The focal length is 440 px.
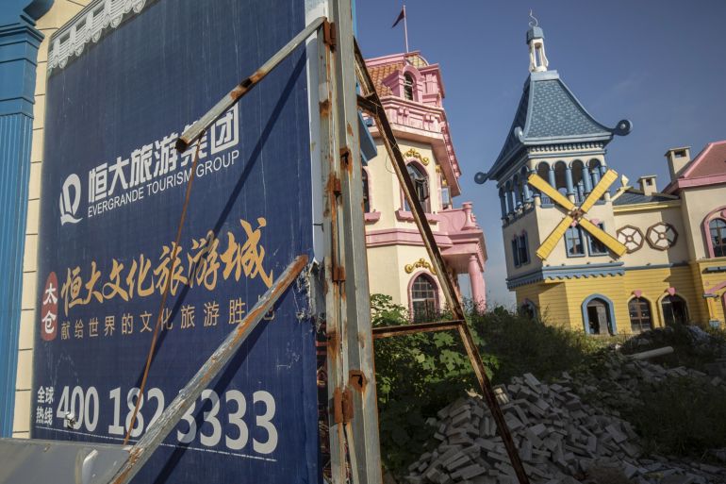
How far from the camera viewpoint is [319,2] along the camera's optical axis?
2.62 m

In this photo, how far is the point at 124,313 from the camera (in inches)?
136

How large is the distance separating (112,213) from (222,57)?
165 cm

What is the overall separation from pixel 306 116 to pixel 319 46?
0.40m

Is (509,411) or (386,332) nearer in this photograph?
(386,332)

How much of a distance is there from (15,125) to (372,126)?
367 inches

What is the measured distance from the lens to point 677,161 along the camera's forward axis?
25.2 m

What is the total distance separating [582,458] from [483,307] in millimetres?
7297

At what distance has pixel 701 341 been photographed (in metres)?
11.8

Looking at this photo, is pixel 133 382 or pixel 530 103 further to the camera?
pixel 530 103

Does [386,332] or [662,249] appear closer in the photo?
[386,332]

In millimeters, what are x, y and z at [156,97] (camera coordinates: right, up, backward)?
(-1627, 1134, -3475)

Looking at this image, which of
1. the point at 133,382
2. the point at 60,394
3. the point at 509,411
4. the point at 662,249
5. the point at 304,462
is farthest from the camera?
the point at 662,249

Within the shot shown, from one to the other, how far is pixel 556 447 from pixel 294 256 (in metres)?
4.72

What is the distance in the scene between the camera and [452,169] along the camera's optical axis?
16391mm

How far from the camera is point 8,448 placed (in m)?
3.18

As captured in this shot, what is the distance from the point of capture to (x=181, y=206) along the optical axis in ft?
10.3

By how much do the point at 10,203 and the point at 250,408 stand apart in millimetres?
4126

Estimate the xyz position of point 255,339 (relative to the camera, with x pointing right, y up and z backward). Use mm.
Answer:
(-622, -565, -2570)

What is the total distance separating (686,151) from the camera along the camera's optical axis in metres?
25.0

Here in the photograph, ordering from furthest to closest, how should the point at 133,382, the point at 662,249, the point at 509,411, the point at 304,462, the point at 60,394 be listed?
the point at 662,249 > the point at 509,411 > the point at 60,394 > the point at 133,382 > the point at 304,462

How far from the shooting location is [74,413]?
374 centimetres

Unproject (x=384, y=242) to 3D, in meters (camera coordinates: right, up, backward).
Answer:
(0.59, -0.03, -12.27)
